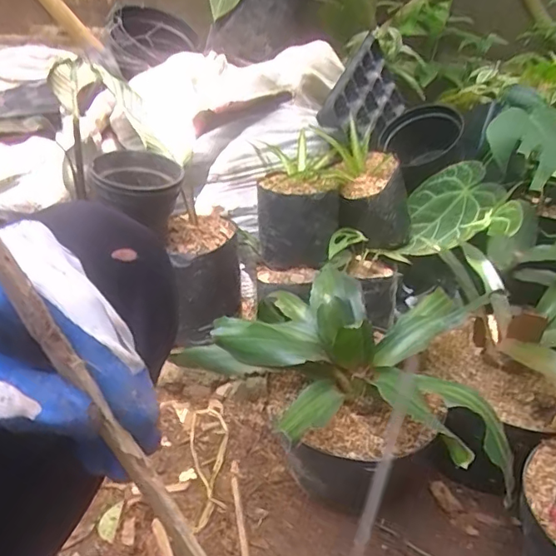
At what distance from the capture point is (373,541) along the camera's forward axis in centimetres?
62.3

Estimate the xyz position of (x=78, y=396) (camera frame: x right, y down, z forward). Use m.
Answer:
(-0.074, 0.044, 0.192)

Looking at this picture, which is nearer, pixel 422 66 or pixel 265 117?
pixel 265 117

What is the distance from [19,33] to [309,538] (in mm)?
1586

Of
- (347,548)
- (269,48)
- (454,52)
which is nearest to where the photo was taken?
(347,548)

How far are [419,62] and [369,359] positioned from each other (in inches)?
28.43

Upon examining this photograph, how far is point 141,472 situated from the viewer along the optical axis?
209 mm

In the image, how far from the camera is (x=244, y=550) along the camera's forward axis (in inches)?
24.03

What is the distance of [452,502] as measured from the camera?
2.202 ft

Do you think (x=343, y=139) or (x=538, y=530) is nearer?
(x=538, y=530)

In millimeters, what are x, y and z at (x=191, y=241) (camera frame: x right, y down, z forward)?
(-126, -53, 757)

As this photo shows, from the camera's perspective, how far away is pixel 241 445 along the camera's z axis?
0.736 metres

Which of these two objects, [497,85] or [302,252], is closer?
[302,252]

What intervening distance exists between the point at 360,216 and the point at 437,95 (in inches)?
18.68

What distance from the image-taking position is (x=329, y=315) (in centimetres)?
60.4

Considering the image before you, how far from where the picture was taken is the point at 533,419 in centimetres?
59.7

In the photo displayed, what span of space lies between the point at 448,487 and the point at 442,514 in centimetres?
3.9

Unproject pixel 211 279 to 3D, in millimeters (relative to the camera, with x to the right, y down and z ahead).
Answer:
(-95, 2, 742)

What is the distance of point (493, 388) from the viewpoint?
630 millimetres

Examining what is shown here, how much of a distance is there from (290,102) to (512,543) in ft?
2.334

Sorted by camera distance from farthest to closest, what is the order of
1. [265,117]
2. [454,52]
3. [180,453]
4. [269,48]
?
[454,52], [269,48], [265,117], [180,453]

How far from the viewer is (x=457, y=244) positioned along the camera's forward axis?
74.8 cm

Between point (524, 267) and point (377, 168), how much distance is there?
260mm
